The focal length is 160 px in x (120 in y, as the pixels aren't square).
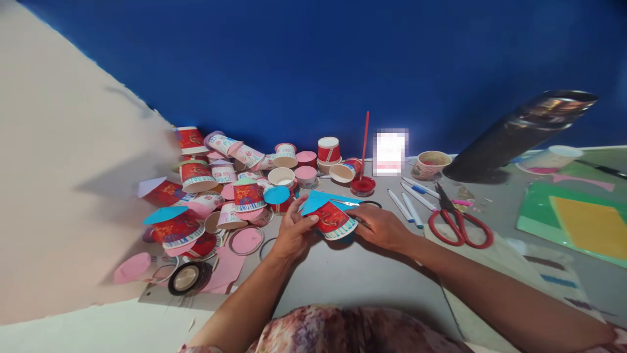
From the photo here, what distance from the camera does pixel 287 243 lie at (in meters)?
0.26

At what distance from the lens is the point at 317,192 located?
447 millimetres

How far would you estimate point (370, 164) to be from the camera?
494mm

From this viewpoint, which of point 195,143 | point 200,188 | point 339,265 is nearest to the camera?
point 339,265

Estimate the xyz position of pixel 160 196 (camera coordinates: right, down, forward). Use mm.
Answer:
(-329, 53, 349)

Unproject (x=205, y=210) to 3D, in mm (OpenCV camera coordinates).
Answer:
(-231, 97, 354)

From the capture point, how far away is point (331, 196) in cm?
42.2

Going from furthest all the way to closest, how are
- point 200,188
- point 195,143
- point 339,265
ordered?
1. point 195,143
2. point 200,188
3. point 339,265

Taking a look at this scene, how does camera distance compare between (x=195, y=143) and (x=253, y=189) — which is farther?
(x=195, y=143)

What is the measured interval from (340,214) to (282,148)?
28.3 cm

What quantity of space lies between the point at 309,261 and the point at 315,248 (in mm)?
35

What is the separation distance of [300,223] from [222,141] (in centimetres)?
33.8

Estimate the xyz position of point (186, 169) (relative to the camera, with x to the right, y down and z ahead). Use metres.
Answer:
(-0.284, -0.025, 0.364)

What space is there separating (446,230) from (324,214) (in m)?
0.27

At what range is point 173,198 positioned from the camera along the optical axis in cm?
36.3

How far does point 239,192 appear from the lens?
351mm

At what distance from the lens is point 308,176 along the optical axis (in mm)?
420

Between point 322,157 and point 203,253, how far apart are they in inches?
16.13

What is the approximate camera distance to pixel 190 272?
31.6 cm

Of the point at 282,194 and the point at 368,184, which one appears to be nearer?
the point at 282,194

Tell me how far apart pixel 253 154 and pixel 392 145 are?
634mm

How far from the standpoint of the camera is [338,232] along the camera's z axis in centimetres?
27.3
